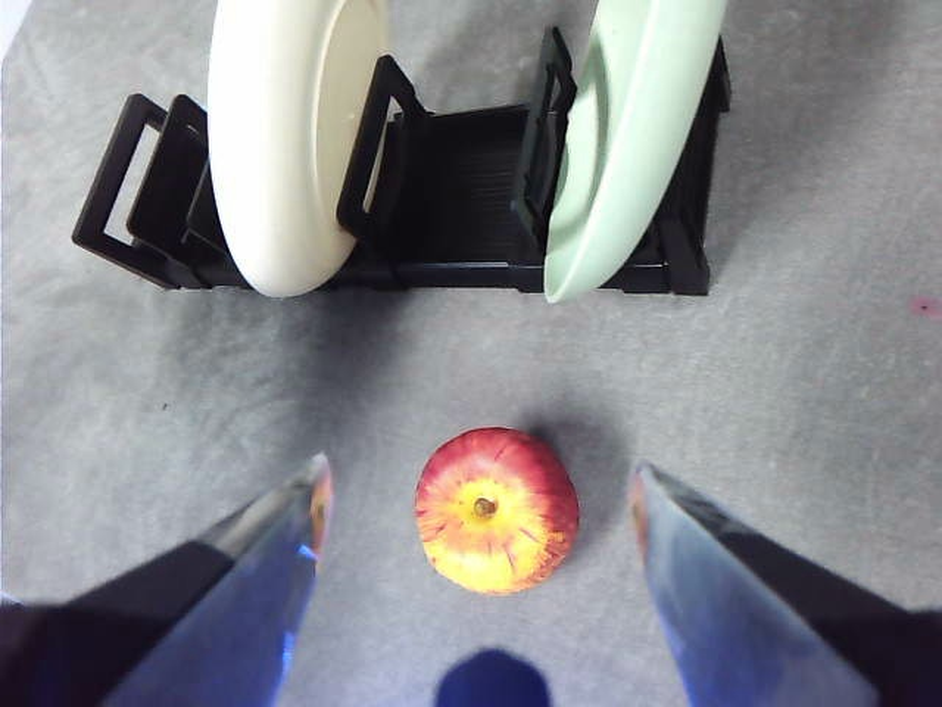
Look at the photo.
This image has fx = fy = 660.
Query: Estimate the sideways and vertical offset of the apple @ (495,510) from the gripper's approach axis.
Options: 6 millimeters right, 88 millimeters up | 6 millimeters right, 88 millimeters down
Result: 6 millimeters right, 88 millimeters down
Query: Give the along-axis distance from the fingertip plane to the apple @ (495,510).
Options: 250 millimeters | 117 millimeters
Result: 117 millimeters
